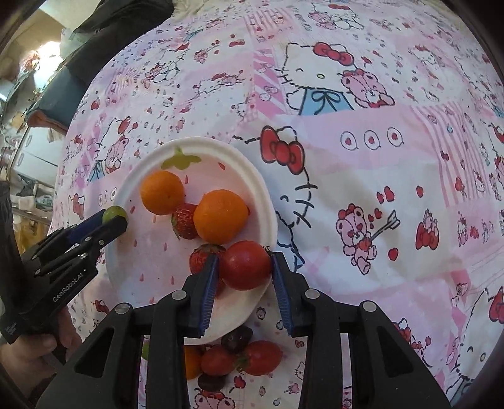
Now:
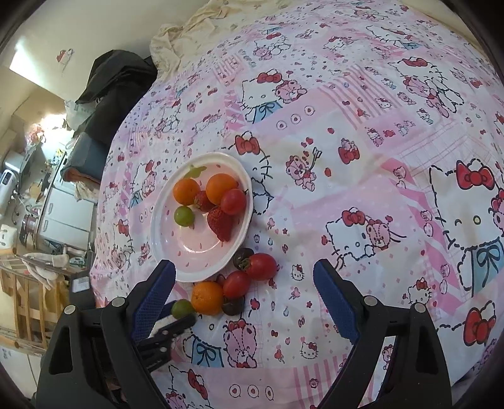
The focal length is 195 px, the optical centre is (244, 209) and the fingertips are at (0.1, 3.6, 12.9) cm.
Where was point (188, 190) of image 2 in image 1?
[164, 195]
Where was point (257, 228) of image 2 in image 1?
[265, 299]
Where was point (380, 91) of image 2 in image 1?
[477, 161]
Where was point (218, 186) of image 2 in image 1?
[217, 218]
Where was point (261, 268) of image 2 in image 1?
[261, 365]
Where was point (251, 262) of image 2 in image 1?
[250, 359]
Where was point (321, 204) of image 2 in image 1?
[369, 297]
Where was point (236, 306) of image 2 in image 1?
[214, 380]
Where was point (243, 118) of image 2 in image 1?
[282, 99]
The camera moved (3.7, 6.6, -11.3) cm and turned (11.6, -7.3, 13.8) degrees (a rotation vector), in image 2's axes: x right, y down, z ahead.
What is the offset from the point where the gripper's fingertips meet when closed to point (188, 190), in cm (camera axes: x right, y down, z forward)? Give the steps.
Same point in image 1: (164, 195)
Lens distortion: small
With the camera's turn undone = (164, 195) rotated by (-11.6, 7.3, -13.8) degrees = (194, 250)
Parallax in y = 250 - 190 = 60 px
Pixels from centre = 250 - 209 = 41 px
Depth = (focal length × move down - pixels from centre × move ahead) / parallax = (195 × 6.6 - 41 × (-11.3)) / 60 = (1287 - (-463.3)) / 60 = 1750.3 / 60 = 29.2 cm
Right of the camera ≈ -8.6 cm
Down from the camera ≈ -2.9 cm
Offset = (right, down, depth) - fingertips = (-8.6, -2.9, 29.2) - (0.1, 3.6, 12.9) = (-8.7, -6.5, 16.3) cm
Between the fingers? no
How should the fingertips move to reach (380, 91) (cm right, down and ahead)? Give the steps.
Same point in image 1: (477, 161)
Lens distortion: too large to triangulate
Depth ≈ 16.9 cm
Right of the camera ≈ 17.5 cm
Down from the camera ≈ -15.2 cm
Offset = (right, down, depth) - fingertips = (17.5, -15.2, 16.9) - (0.1, 3.6, 12.9) = (17.4, -18.8, 4.0) cm
Between the fingers? no
